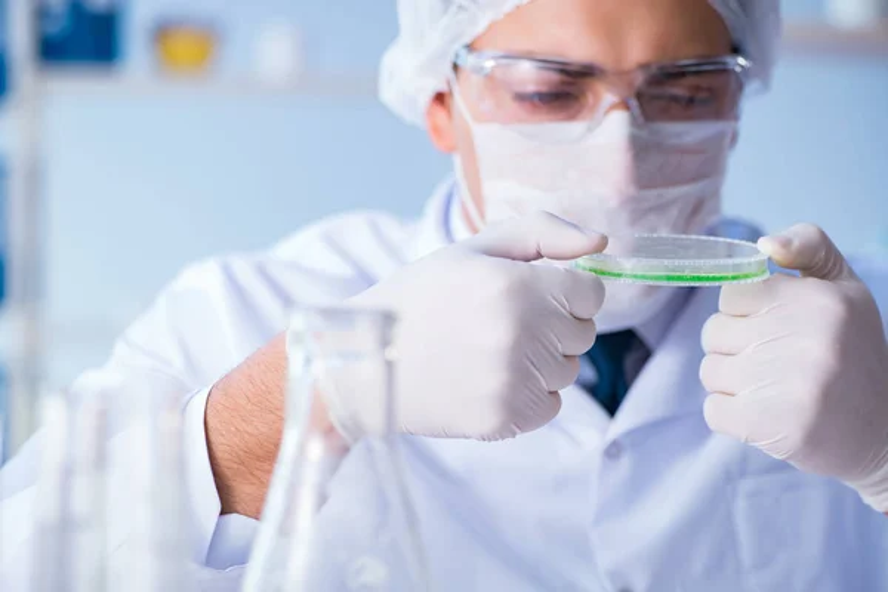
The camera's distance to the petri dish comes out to 0.702 m.
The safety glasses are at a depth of 0.854 m.
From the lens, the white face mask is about 0.849 m away.
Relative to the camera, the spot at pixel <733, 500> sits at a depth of 0.906 m.
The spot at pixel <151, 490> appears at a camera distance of 0.579 m.
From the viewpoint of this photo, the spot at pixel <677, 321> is 0.937 m away.
